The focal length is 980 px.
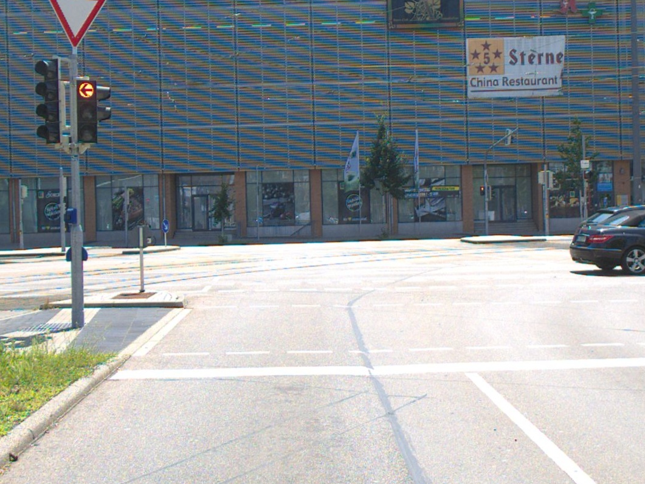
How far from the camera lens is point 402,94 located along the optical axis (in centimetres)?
6875

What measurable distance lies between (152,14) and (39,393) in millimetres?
63565

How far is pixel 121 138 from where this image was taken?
6916cm

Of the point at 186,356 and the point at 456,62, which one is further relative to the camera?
the point at 456,62

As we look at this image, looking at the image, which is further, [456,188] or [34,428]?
[456,188]

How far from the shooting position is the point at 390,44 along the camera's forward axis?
68664 mm

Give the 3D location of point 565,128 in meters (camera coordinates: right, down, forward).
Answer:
(17.11, -7.62, 68.82)

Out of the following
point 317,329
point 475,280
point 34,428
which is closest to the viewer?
point 34,428

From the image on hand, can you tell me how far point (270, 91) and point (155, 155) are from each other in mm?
9188

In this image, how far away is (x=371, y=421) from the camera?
7.51m

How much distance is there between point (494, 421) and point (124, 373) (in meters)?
3.96

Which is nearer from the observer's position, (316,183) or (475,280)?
(475,280)

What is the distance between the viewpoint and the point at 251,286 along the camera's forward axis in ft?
66.4

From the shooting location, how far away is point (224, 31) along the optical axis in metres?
68.8

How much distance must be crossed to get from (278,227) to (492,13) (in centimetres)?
2246

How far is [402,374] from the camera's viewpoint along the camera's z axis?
374 inches

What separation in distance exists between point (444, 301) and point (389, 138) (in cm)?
5268

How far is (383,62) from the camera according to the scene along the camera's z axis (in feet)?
226

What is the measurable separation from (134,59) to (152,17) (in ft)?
10.2

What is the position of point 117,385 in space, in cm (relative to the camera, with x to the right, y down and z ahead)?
(-188, 124, 901)

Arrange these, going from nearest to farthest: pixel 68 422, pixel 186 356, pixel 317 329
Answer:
pixel 68 422, pixel 186 356, pixel 317 329

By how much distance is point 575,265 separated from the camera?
24.8m

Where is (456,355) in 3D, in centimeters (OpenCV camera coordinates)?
(146, 117, 1067)
